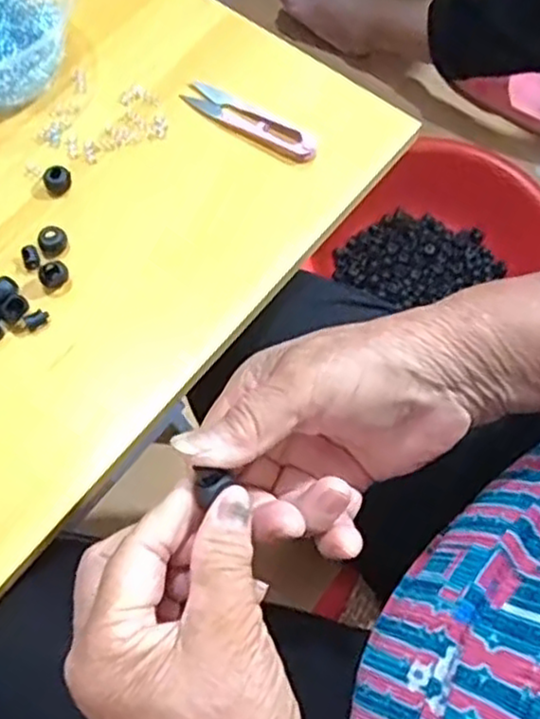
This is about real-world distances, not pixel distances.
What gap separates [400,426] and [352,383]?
0.036 metres

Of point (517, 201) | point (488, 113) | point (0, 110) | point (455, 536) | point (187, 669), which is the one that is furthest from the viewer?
point (488, 113)

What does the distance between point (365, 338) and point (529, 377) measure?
0.223 ft

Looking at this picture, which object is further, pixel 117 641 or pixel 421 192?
pixel 421 192

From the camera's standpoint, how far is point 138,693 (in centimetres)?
23.3

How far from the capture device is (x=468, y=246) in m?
1.026

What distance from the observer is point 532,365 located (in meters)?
0.283

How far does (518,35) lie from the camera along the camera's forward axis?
91.1cm

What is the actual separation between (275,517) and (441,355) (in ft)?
0.303

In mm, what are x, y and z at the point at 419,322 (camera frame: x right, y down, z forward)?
(59, -15, 285)

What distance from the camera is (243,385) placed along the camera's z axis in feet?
0.992

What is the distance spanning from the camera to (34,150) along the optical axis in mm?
478

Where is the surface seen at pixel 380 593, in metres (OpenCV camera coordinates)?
(0.071, 0.151, 0.455)

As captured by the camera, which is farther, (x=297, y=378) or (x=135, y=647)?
(x=297, y=378)

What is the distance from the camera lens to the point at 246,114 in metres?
0.492

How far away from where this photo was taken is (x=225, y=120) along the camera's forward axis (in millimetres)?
493

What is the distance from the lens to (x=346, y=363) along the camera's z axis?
0.885 ft

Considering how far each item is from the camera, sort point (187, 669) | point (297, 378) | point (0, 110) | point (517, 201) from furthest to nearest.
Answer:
point (517, 201)
point (0, 110)
point (297, 378)
point (187, 669)

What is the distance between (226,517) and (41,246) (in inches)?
9.94

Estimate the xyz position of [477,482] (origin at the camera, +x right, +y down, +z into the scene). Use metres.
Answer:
(0.132, 0.079, 0.454)

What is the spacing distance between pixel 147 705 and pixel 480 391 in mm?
172

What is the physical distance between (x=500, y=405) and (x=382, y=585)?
0.203 m
